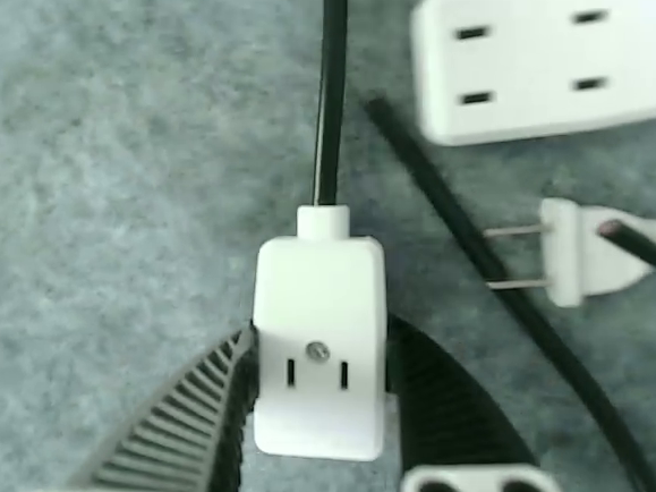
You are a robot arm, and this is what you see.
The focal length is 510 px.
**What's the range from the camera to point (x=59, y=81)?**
12.8 cm

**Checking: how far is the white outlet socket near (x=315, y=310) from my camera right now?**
11.1 cm

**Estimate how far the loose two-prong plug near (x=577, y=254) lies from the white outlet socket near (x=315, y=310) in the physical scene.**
5.8 cm

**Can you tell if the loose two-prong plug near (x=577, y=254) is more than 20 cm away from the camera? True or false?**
False

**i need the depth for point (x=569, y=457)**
13.0 cm

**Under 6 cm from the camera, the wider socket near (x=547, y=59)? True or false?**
False

